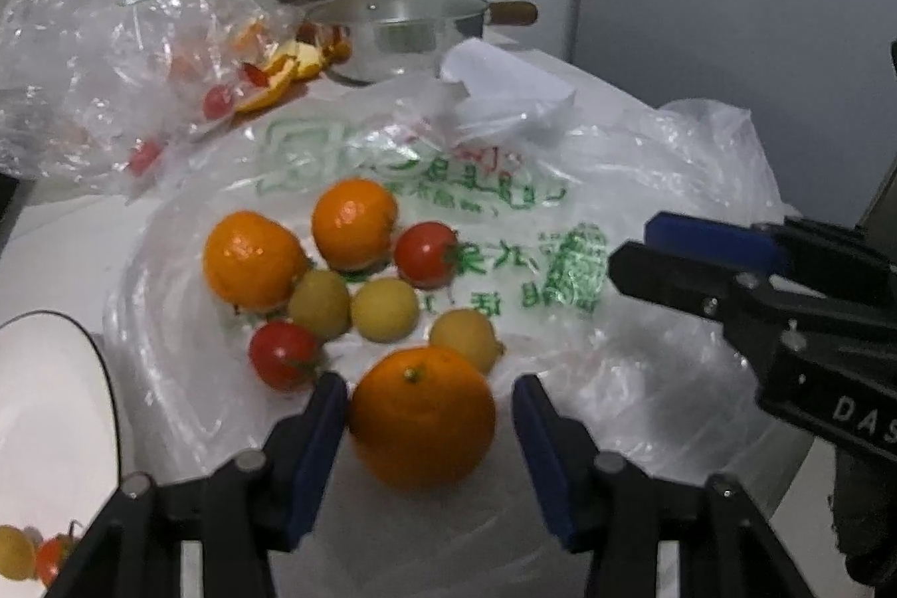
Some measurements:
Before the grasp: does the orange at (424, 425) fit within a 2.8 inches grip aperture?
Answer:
yes
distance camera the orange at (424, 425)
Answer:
approx. 4 inches
